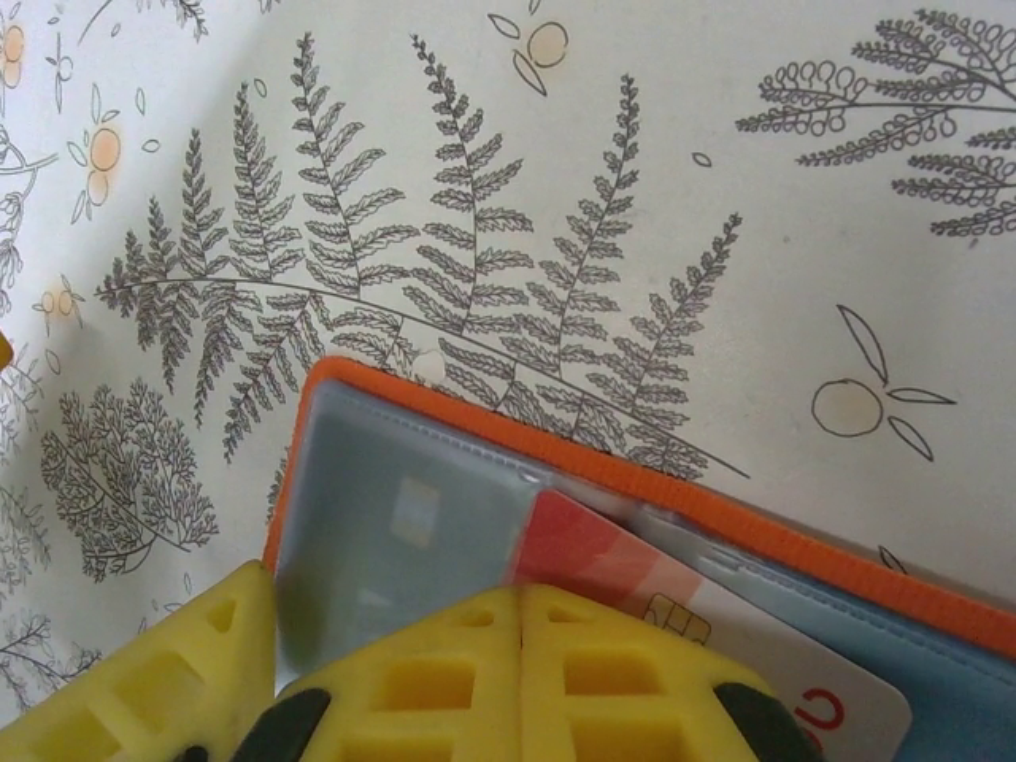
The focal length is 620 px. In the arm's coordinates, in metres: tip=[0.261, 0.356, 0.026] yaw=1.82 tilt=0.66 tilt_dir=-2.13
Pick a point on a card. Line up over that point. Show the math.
Card: pixel (854, 715)
Where the gripper would land: (554, 593)
Gap right in the image: about 0.044 m
Gap up in the image: about -0.008 m
Image right, in the arm's axes = (cos(yaw), sin(yaw)) = (cos(1.82), sin(1.82)) = (-0.247, 0.969)
Image up, in the arm's axes = (-sin(yaw), cos(yaw)) = (-0.969, -0.247)
Move = gap right * image right + gap up * image up = 0.044 * (-0.247, 0.969) + (-0.008) * (-0.969, -0.247) = (-0.003, 0.045) m
Goal = tip + move = (0.261, 0.356) + (-0.003, 0.045) = (0.258, 0.401) m
Length of the move = sqrt((-0.003)^2 + 0.045^2) = 0.045 m
Lined up to begin with (within 0.02 m)? 0.045 >= 0.02, so no
